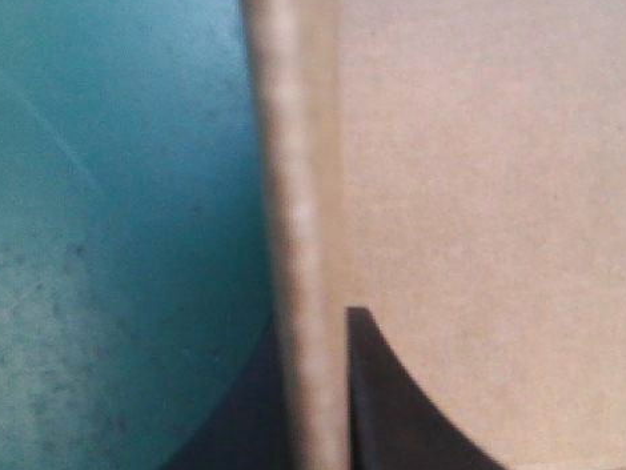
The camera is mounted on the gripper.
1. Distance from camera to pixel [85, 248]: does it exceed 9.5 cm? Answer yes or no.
yes
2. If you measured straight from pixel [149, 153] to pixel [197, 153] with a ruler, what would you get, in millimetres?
15 mm
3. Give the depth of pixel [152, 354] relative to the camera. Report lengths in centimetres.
22.0 cm
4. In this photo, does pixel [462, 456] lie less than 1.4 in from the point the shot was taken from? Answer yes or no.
no
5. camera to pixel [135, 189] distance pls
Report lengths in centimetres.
21.3 cm
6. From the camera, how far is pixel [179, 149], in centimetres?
21.2 cm
